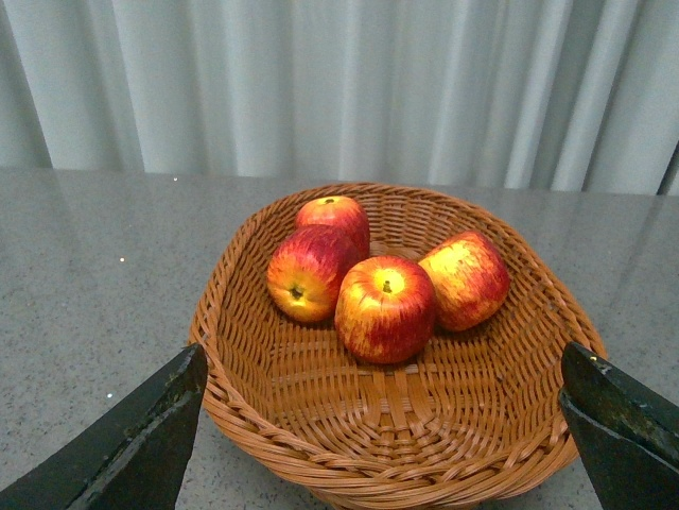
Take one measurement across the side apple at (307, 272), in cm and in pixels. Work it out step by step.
True size ~ 7.3 cm
Edge pixels: (287, 314), (331, 226)
Apparent size = sqrt((331 - 287)**2 + (314 - 226)**2) = 98 px
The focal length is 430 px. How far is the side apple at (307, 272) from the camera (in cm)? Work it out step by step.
Distance from the camera = focal length * true size / apparent size = 430 * 7.3 / 98 = 32.0 cm
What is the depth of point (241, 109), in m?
0.62
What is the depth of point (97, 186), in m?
0.62
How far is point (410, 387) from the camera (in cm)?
27.7
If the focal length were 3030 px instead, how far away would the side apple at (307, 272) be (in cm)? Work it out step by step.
Distance from the camera = focal length * true size / apparent size = 3030 * 7.3 / 98 = 225.7 cm
